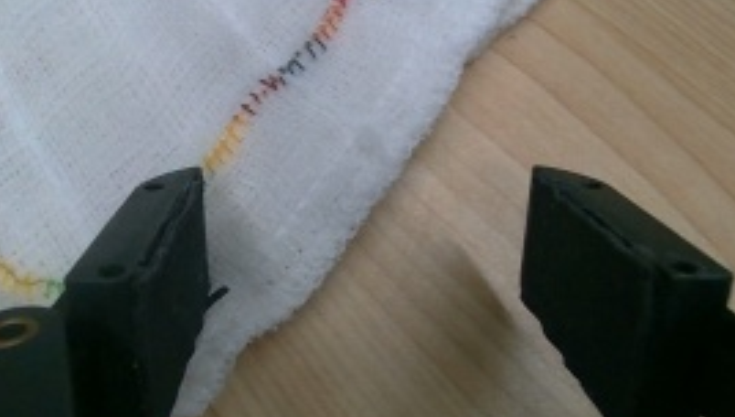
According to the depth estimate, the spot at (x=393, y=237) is 119 mm from the camera.
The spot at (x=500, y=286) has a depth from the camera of 119 mm.
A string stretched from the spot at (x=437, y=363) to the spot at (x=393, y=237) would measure 25 mm.
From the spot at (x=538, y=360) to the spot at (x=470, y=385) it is 14 mm.
